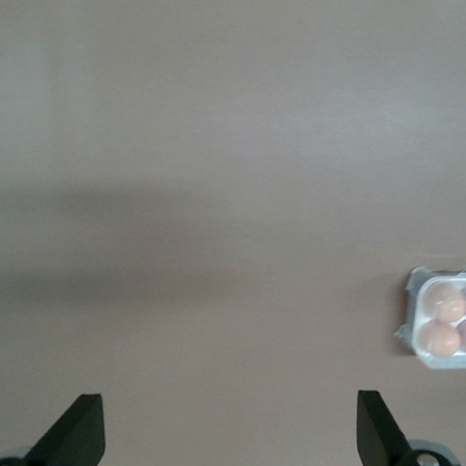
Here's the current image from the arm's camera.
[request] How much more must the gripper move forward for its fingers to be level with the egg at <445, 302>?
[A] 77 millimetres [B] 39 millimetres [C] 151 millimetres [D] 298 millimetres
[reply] D
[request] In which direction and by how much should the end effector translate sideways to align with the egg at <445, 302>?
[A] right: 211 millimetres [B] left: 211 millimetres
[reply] A
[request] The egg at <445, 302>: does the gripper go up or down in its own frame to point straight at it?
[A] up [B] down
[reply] B
